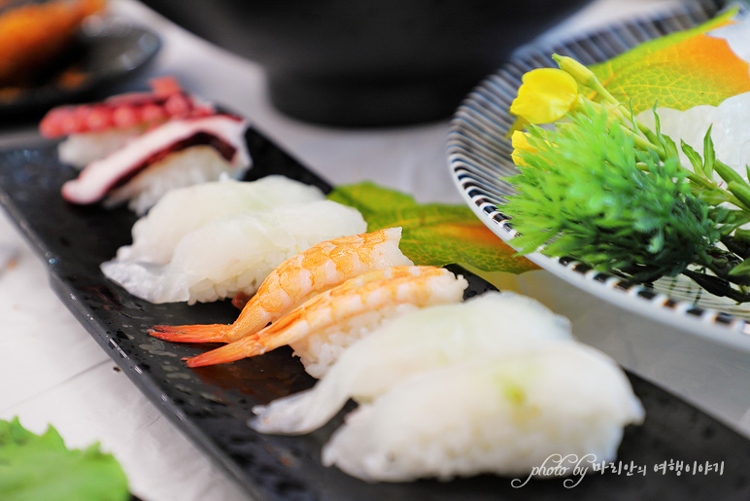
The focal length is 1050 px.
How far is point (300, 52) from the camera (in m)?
0.437
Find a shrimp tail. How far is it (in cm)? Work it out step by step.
Pixel: (192, 333)
Endpoints: (148, 331), (230, 333)
Apparent span = sqrt((230 - 148)**2 + (333 - 331)**2) = 82 px
Physical span ~ 2.4 cm
Distance from the camera = focal length * physical span / apparent span = 1050 * 2.4 / 82 = 30.7 cm
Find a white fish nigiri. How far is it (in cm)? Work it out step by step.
Pixel: (417, 353)
Endpoints: (251, 423), (542, 306)
Apparent span = sqrt((542 - 251)**2 + (423 - 306)**2) = 314 px
Physical span ~ 7.8 cm
Distance from the camera = focal length * physical span / apparent span = 1050 * 7.8 / 314 = 26.1 cm
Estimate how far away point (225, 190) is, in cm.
35.7
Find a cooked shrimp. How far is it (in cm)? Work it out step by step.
Pixel: (343, 313)
Endpoints: (189, 366), (460, 276)
Apparent span = sqrt((460 - 189)**2 + (366 - 276)**2) = 286 px
Physical span ~ 7.7 cm
Distance from the camera = focal length * physical span / apparent span = 1050 * 7.7 / 286 = 28.3 cm
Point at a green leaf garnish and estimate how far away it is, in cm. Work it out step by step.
Pixel: (431, 229)
Endpoints: (334, 190), (536, 268)
Apparent span = sqrt((536 - 334)**2 + (268 - 190)**2) = 217 px
Physical span ~ 7.0 cm
Distance from the camera = focal length * physical span / apparent span = 1050 * 7.0 / 217 = 33.9 cm
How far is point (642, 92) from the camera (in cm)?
33.1
